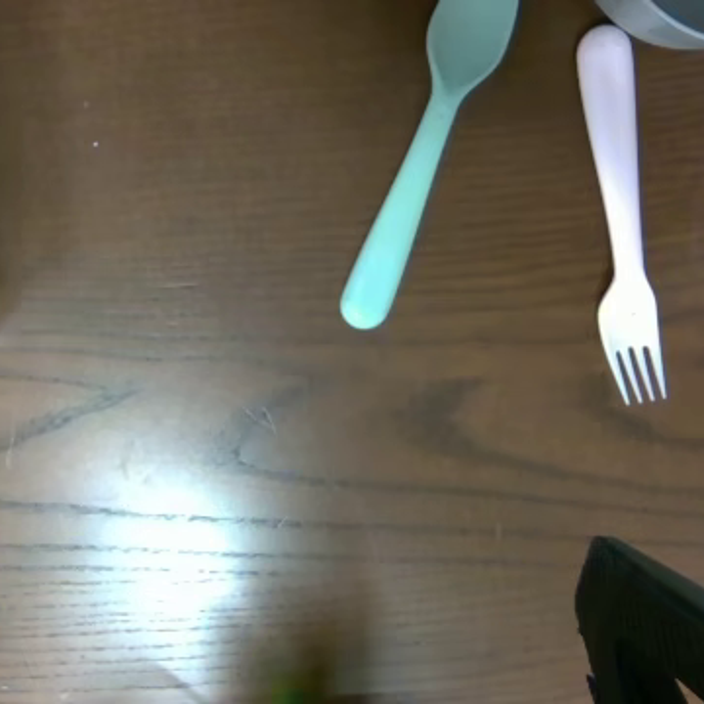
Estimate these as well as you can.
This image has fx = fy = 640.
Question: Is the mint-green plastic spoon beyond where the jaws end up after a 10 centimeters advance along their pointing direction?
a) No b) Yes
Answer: b) Yes

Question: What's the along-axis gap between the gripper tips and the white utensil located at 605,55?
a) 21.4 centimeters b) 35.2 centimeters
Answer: a) 21.4 centimeters

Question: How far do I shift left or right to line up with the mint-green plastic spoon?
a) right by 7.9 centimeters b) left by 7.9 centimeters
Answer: a) right by 7.9 centimeters

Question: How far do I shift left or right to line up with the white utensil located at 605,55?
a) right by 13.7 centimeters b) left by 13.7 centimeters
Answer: a) right by 13.7 centimeters

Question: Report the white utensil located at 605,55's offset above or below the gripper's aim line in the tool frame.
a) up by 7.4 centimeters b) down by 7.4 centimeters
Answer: a) up by 7.4 centimeters

